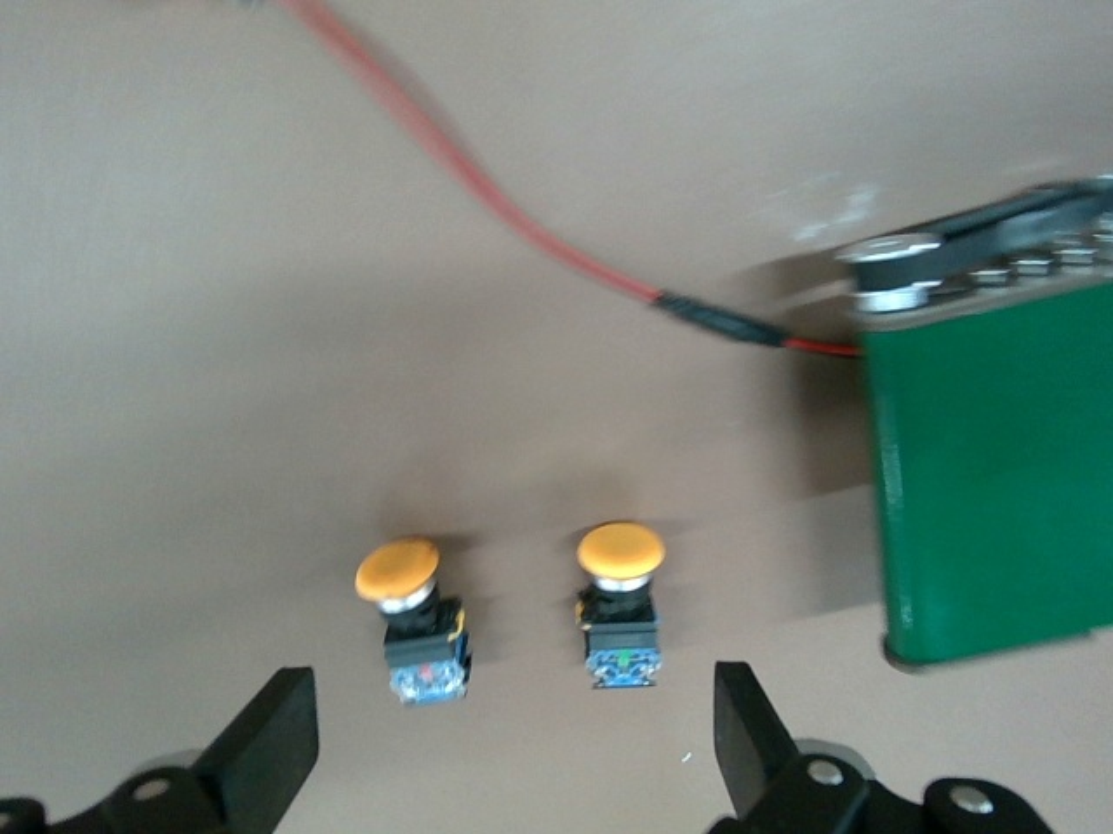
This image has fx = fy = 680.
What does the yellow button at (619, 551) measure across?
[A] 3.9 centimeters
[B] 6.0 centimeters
[A] 3.9 centimeters
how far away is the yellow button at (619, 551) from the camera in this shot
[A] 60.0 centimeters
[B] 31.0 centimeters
[B] 31.0 centimeters
